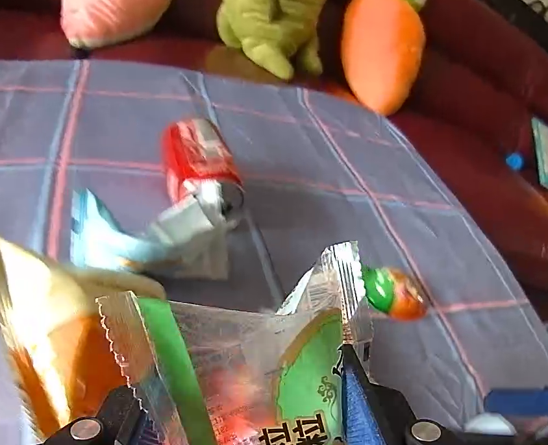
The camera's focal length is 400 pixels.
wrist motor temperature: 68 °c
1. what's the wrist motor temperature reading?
the wrist motor is at 68 °c.
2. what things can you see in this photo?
red can, snack packets, crumpled wrapper, plush toys
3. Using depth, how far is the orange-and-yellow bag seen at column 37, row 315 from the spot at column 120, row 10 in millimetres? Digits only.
751
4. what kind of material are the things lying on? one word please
cloth
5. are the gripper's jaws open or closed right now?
open, jaws apart
